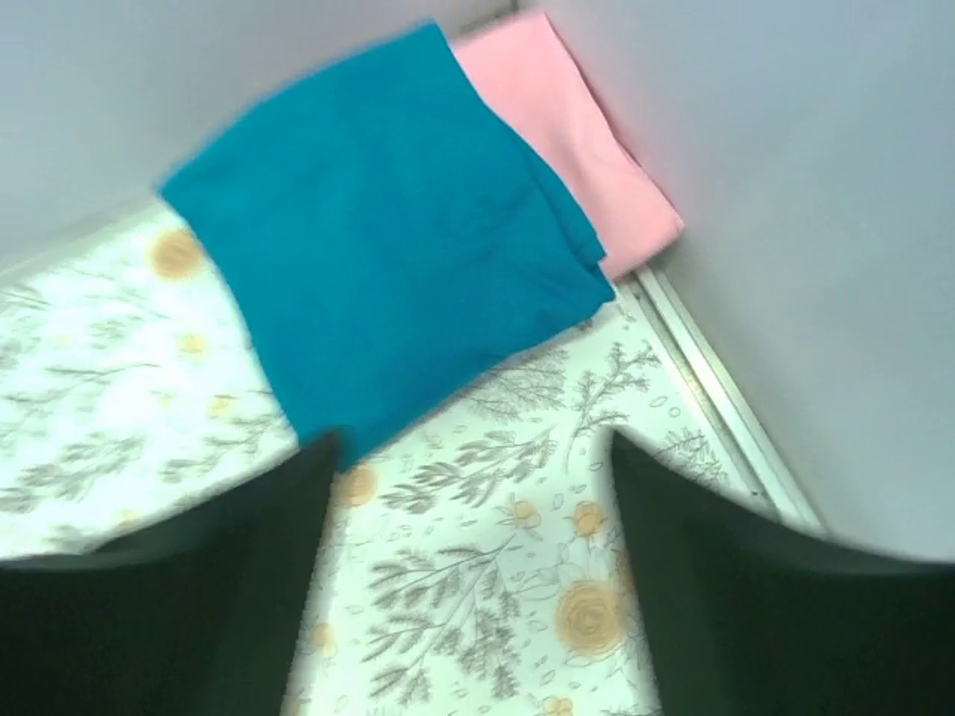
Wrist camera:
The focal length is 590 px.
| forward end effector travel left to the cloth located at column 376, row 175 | 222 millimeters |
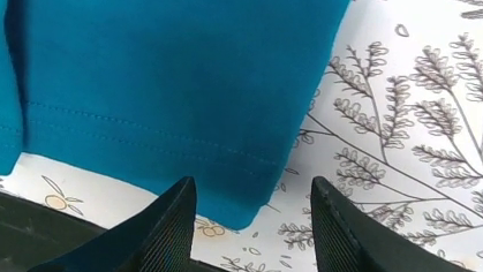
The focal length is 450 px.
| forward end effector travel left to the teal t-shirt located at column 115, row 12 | 30 millimeters |
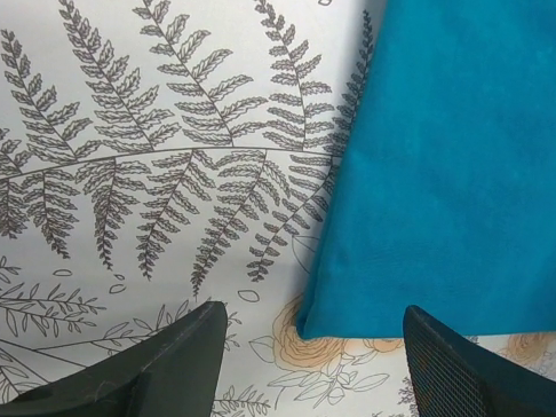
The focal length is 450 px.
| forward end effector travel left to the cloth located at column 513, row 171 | 65 millimeters |
